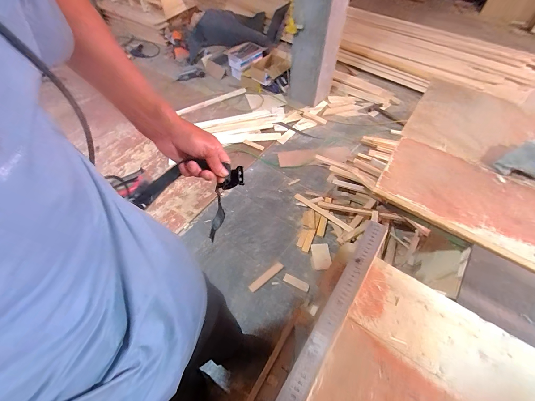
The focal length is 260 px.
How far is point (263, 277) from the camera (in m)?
1.359
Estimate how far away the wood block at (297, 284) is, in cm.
133.1
